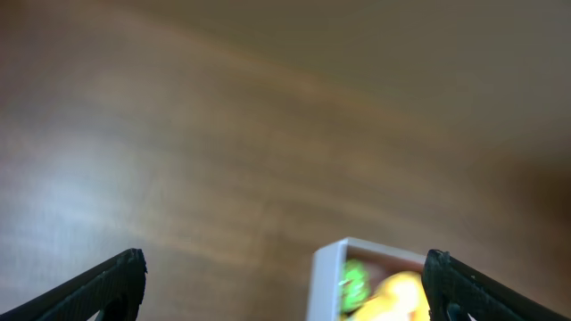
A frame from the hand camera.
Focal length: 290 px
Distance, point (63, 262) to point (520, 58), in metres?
0.712 m.

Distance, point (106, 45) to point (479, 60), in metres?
0.632 m.

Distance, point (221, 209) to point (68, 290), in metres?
0.362 m.

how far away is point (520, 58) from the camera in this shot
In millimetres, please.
460 mm.

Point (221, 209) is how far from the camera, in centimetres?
42.2 cm.

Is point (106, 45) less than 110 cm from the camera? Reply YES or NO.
YES.

